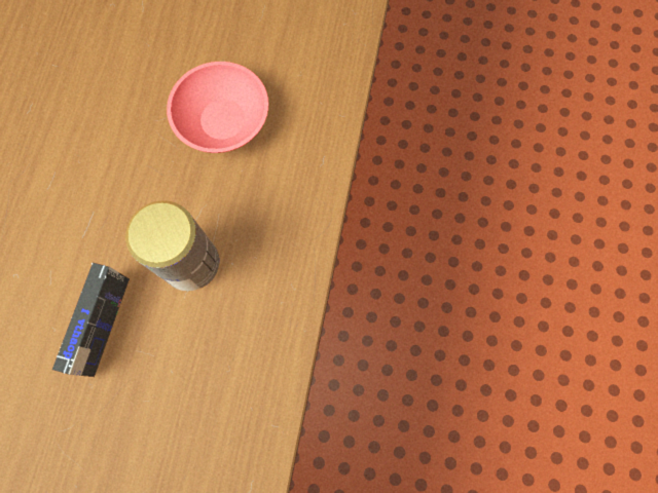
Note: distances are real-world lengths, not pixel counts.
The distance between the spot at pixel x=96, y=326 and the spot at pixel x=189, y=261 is 5.3 inches.
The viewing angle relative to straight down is 16 degrees.
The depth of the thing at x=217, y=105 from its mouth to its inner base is 1.2 inches.
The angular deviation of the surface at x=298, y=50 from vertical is 90 degrees.
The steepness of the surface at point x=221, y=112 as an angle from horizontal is 0 degrees.
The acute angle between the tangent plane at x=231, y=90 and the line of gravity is 50 degrees.
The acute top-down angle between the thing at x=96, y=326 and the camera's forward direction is 17 degrees.
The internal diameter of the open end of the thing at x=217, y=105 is 4.3 inches.
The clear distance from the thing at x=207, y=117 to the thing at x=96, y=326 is 6.3 inches.
